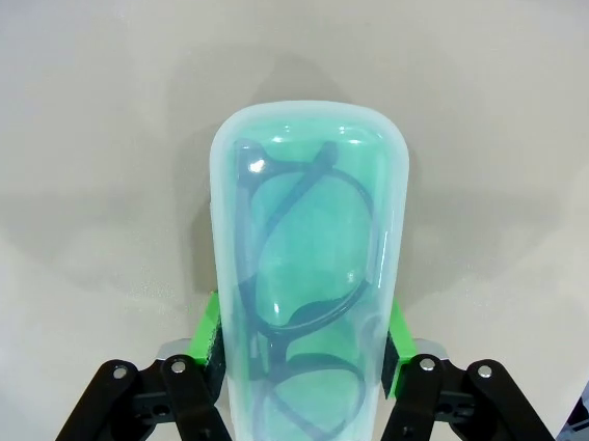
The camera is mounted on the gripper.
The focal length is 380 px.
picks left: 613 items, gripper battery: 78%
**Question:** What depth does the camera see the mint-green case @ (305, 277) at?
**Answer:** ~120 millimeters

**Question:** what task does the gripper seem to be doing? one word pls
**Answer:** Grasping

**Question:** Where along the depth axis is the table @ (99, 121), counting from the camera?
**Answer:** ~133 millimeters

**Question:** Estimate the real-world distance between the mint-green case @ (305, 277) and the spot at pixel (31, 362).
**Answer:** ~175 millimeters

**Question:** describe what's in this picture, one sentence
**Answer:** A black and green two-fingered gripper holds a translucent mint-green case with dark-framed glasses inside, above a plain pale surface.

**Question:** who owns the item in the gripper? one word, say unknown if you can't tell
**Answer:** Unknown

**Question:** Tell me the distance between the camera and the spot at pixel (47, 142).
**Answer:** ~134 millimeters

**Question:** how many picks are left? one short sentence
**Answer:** There are 613 items left to pick.

